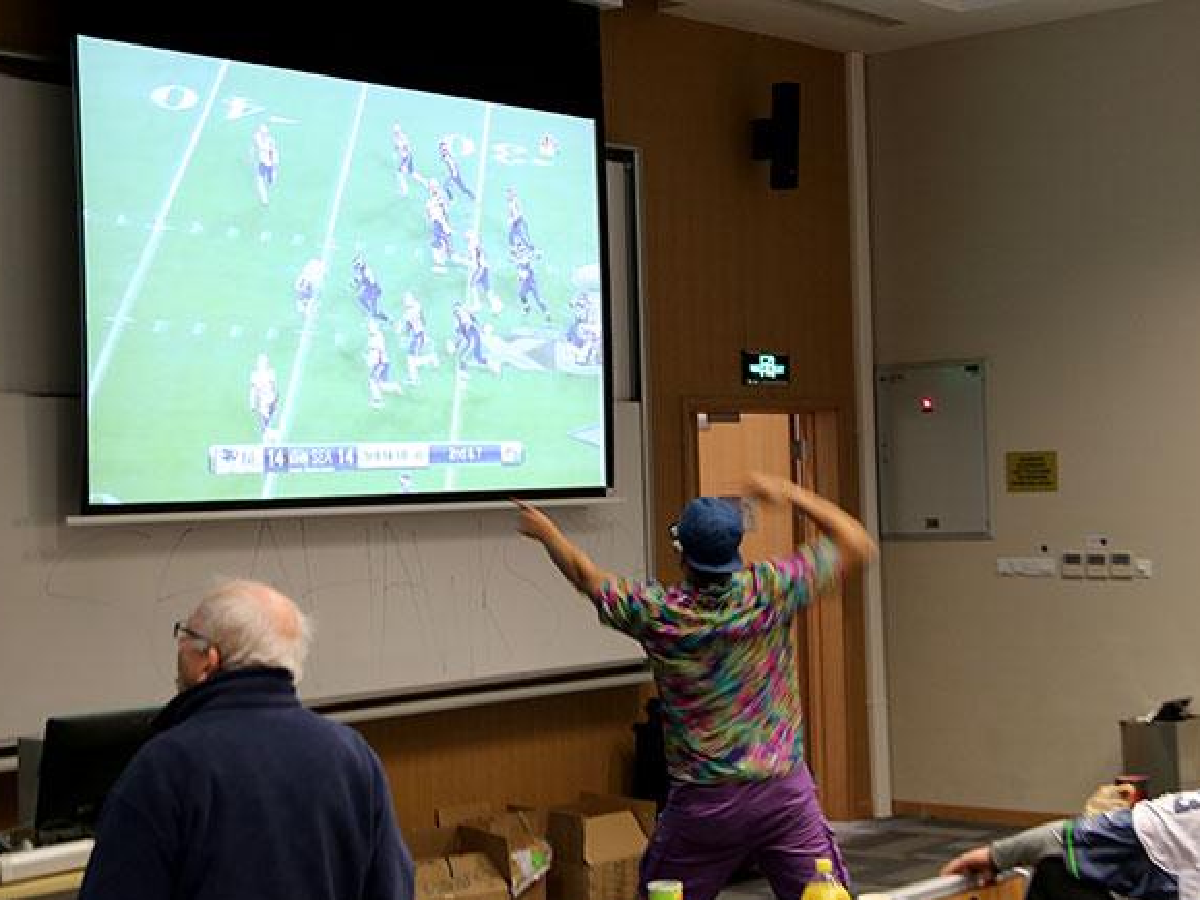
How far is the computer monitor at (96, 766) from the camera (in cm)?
453.5
